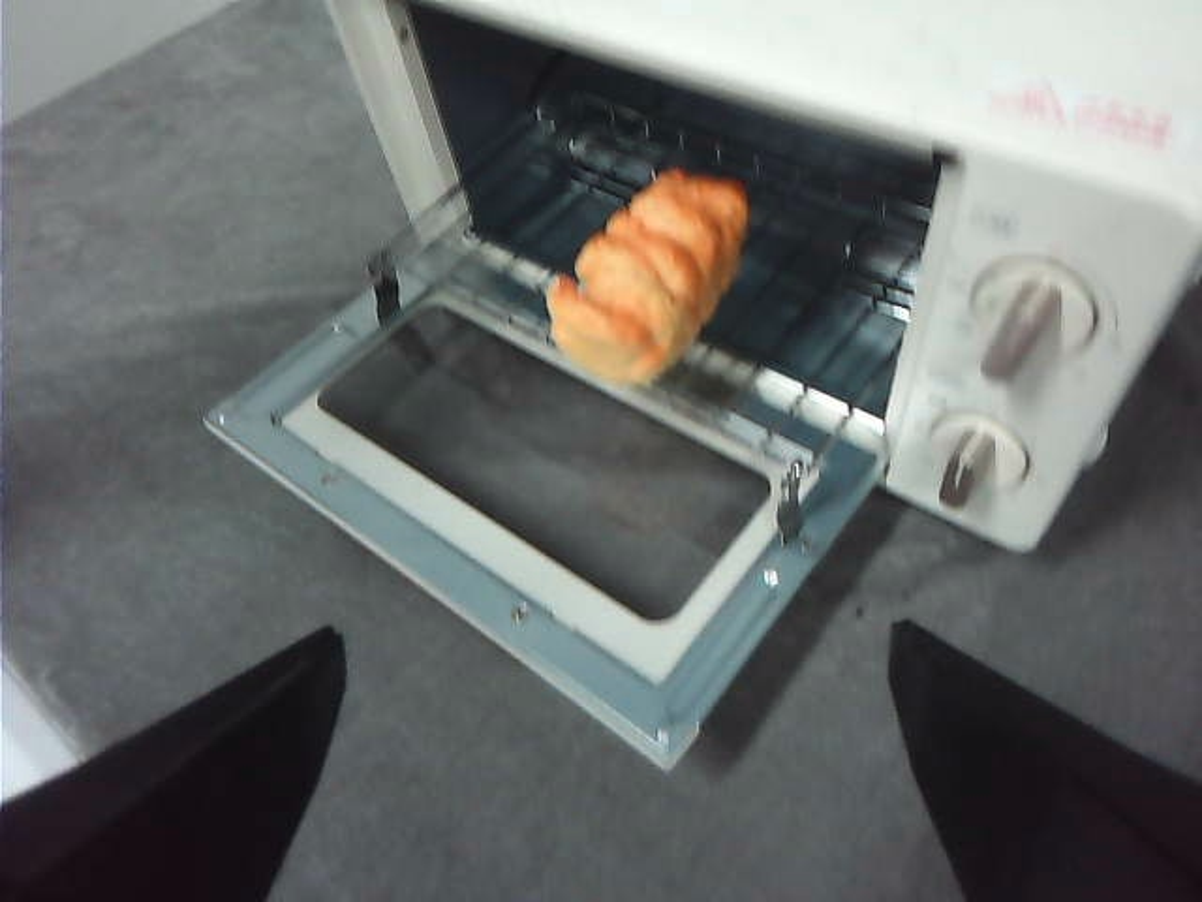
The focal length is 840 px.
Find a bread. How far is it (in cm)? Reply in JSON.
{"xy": [650, 275], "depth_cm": 33.9}
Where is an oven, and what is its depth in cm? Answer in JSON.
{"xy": [1052, 190], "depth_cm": 23.2}
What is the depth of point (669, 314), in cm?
33.8
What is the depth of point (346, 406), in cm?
47.7
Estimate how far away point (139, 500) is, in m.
0.454
